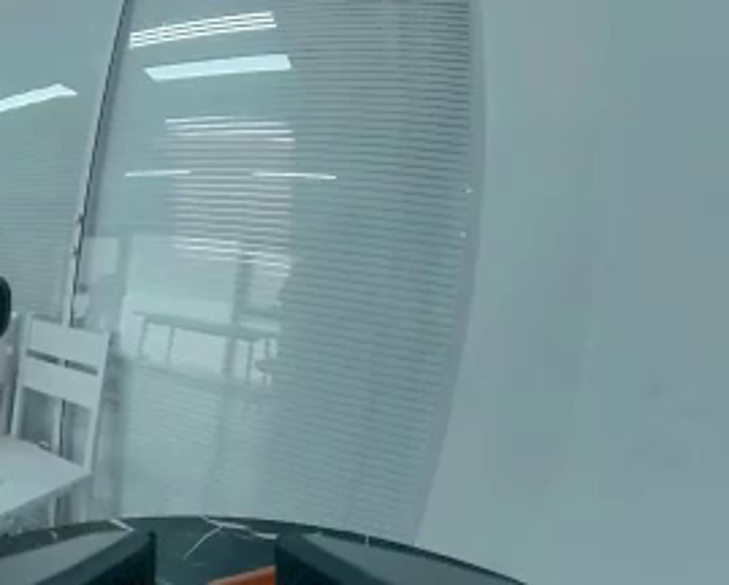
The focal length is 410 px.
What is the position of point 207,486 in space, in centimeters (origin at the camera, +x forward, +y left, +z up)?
(99.6, 40.8, -54.2)

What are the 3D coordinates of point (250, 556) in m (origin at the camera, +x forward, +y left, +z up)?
(0.388, 0.108, -0.293)

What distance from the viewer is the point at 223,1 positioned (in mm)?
1074

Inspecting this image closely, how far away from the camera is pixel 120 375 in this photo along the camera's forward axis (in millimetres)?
1019

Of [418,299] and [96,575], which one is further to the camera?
[418,299]

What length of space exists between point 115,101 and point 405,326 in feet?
3.570

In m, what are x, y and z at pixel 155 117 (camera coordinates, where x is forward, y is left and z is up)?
(1.059, 0.573, 0.537)

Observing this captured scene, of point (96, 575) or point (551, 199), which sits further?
point (551, 199)

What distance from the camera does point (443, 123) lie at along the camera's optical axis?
1.027 m

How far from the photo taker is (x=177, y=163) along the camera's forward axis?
104.8 cm

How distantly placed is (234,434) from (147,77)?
3.615 ft

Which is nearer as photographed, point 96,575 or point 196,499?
point 96,575

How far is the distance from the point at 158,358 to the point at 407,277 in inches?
27.40

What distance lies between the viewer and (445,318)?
1.004m

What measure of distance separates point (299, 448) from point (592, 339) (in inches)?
29.07

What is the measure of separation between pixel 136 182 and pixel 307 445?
34.88 inches

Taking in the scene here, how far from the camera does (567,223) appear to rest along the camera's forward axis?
997 millimetres

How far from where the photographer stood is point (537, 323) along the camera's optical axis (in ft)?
3.243

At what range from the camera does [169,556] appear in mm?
333

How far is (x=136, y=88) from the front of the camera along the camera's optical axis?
1068mm

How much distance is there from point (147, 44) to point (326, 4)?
22.00 inches
